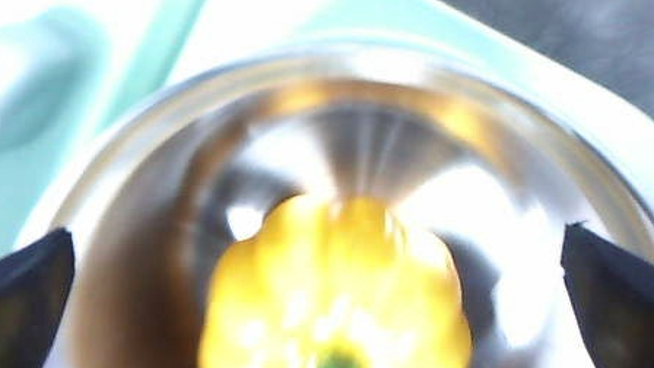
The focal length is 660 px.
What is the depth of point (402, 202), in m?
0.188
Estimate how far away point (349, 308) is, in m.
0.174
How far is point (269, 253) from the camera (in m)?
0.182
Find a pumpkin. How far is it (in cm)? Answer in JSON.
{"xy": [336, 324], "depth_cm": 17.3}
